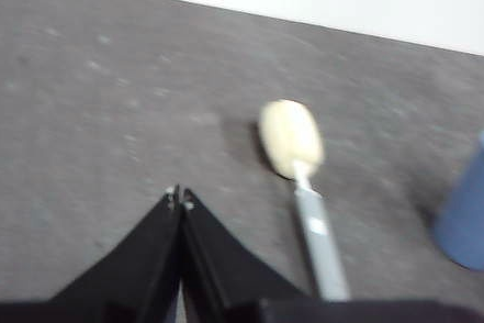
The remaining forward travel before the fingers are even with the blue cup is 25 cm.
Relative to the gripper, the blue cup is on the right.
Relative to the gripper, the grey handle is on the right.
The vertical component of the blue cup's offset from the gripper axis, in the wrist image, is 18 cm down.
